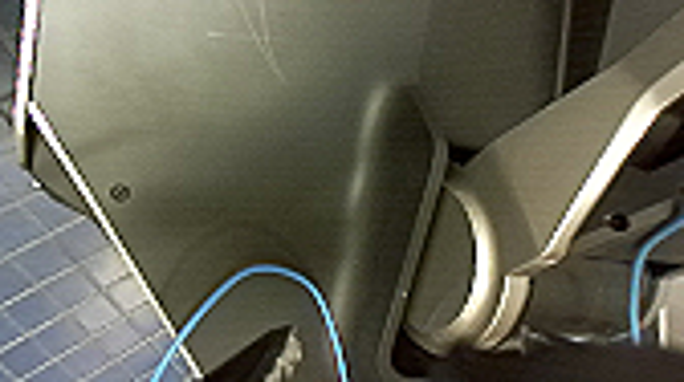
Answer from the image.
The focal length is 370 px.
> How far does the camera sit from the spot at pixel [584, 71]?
around 33.4 centimeters
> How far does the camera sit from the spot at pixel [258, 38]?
around 21.4 centimeters
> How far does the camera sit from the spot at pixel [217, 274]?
around 22.6 centimeters
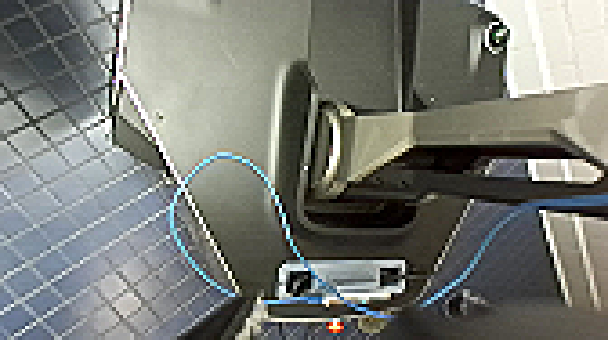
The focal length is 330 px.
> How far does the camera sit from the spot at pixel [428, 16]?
around 52.3 centimeters
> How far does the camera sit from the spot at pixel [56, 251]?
around 61.5 centimeters
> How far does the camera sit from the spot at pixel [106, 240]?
around 64.5 centimeters
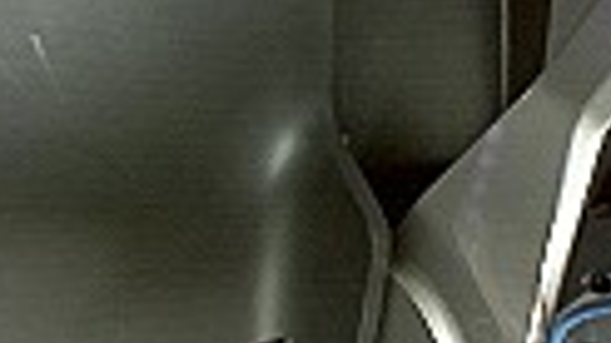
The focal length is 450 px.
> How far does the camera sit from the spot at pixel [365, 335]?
around 19.7 centimeters
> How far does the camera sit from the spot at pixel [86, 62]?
around 16.1 centimeters
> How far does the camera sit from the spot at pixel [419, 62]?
around 28.4 centimeters
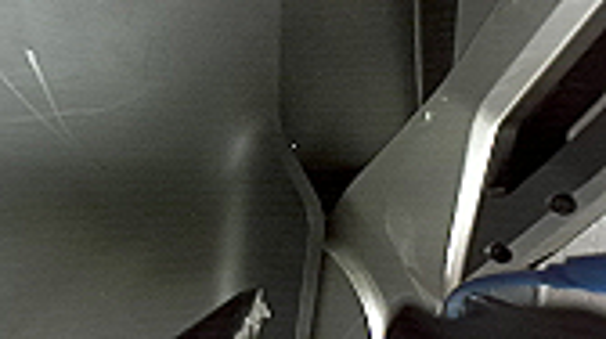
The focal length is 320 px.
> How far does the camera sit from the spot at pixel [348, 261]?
around 17.2 centimeters
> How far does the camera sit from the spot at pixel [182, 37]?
around 16.2 centimeters
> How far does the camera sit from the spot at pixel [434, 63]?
around 30.4 centimeters
